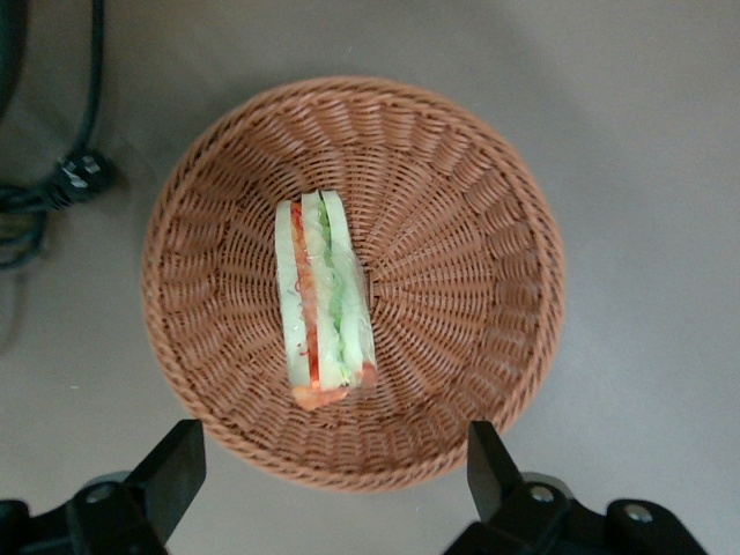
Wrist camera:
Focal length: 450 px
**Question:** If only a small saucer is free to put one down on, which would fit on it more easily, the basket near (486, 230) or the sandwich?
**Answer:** The sandwich.

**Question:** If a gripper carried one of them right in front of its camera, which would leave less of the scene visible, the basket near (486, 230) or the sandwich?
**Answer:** The basket.

